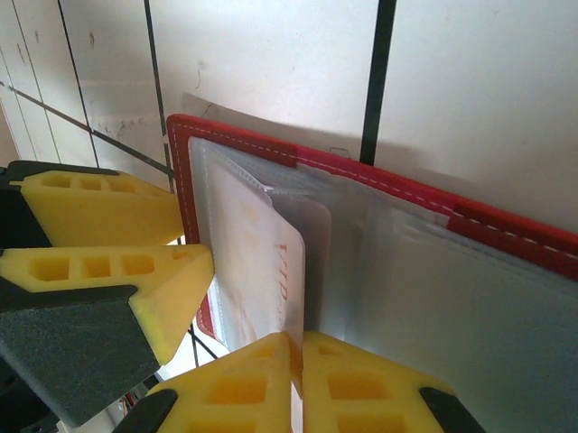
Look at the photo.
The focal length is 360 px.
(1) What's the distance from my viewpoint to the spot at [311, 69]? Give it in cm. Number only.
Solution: 8.6
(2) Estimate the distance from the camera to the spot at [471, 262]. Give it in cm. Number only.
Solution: 6.9
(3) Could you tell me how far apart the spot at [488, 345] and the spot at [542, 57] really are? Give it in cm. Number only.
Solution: 5.3
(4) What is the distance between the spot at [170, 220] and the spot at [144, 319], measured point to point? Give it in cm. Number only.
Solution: 6.0
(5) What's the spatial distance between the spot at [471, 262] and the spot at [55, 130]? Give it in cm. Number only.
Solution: 31.4
